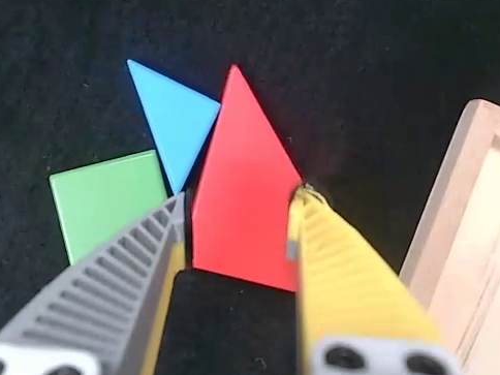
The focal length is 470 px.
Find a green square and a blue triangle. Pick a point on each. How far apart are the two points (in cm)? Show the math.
Green square: at (106, 202), depth ≈ 15.2 cm
Blue triangle: at (170, 116), depth ≈ 15.4 cm
Offset across the image ≈ 3.5 cm
Depth offset = 15.4 - 15.2 = 0.2 cm
Distance = √(offset across the image² + depth offset²) = √(3.5² + 0.2²) = 3.5 cm
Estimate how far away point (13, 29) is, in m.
0.158
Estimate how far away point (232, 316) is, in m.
0.163
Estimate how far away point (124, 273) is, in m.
0.098
